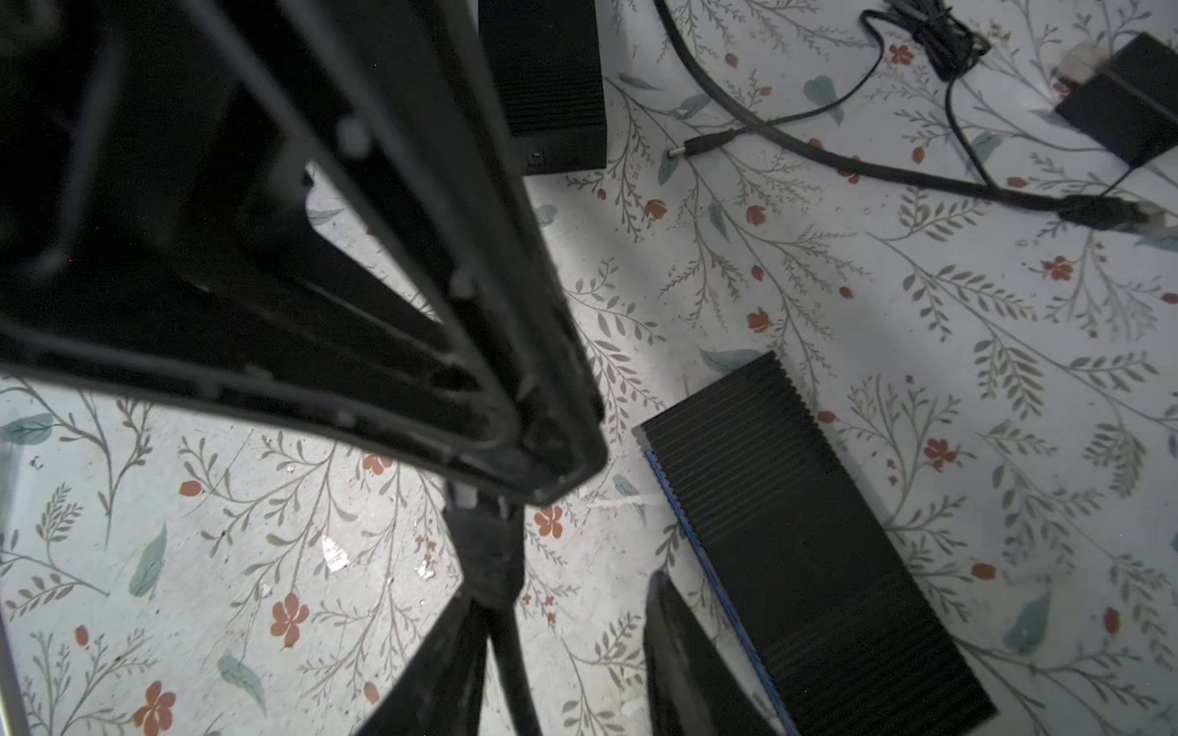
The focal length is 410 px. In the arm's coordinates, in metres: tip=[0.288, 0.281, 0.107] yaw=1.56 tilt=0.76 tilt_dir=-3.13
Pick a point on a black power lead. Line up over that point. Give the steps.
Black power lead: pixel (954, 47)
Going straight down, the gripper lands at: (569, 542)
Offset right in the picture ~ 0.213 m
Offset up in the picture ~ 0.235 m
Picture right, in the arm's axes = (cos(yaw), sin(yaw)) = (cos(1.56), sin(1.56)) = (0.011, 1.000)
Picture up, in the arm's axes = (-sin(yaw), cos(yaw)) = (-1.000, 0.011)
Move = offset right * picture right + offset up * picture up = 0.213 * (0.011, 1.000) + 0.235 * (-1.000, 0.011) = (-0.233, 0.216) m
Goal = tip + move = (0.288, 0.281) + (-0.233, 0.216) = (0.055, 0.497) m
Length of the move = sqrt((-0.233)**2 + 0.216**2) = 0.318 m
Lined up before moving (within 0.02 m)? 0.318 >= 0.02, so no
